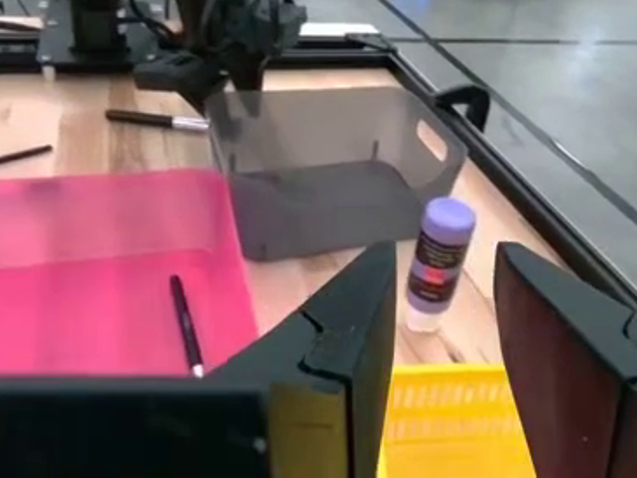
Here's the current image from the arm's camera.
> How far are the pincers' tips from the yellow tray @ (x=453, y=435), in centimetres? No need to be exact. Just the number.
26
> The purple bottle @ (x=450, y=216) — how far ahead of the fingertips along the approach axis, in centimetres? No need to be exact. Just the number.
23
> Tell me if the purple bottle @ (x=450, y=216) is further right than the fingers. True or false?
True
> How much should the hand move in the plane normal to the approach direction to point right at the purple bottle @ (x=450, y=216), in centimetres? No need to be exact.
2 right, 10 down
